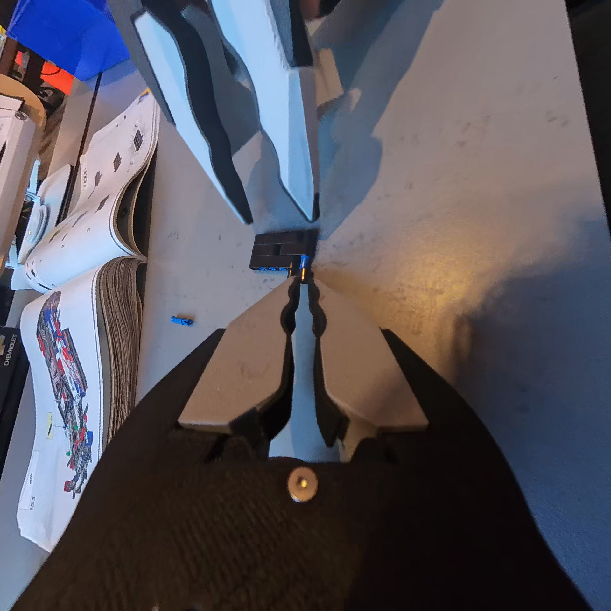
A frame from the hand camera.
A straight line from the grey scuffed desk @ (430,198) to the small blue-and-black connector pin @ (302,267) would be 7.6 cm long.
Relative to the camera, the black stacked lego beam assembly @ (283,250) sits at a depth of 16.2 cm.
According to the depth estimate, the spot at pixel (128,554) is 4.1 cm from the camera.
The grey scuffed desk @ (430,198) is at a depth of 13.0 cm.
